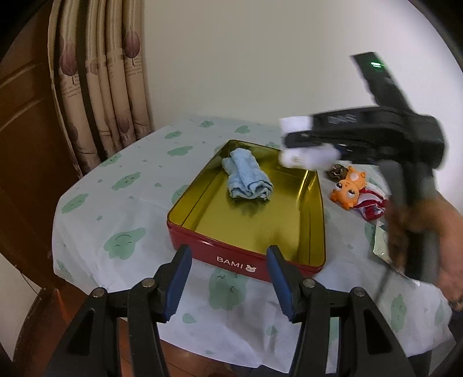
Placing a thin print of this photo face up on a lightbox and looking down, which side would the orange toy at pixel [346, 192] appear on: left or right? right
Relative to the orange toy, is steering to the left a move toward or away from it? away from
